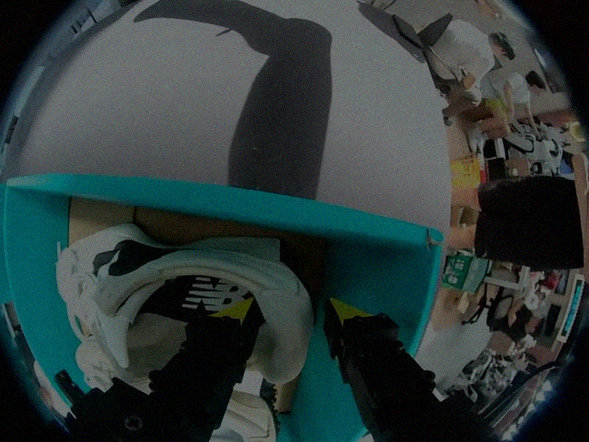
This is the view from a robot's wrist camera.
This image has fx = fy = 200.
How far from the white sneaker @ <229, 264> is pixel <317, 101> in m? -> 0.211
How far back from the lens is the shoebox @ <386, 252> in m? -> 0.105
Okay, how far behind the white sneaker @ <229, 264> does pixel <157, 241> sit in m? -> 0.065
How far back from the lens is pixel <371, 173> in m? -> 0.218
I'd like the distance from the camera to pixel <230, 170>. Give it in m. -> 0.186
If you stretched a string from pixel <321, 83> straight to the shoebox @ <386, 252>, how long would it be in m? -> 0.225
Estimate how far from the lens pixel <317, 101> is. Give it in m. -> 0.203
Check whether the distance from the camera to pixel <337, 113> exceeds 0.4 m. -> No
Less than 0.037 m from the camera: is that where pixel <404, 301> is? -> No
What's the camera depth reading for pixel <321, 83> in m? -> 0.203
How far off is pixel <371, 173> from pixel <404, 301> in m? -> 0.174
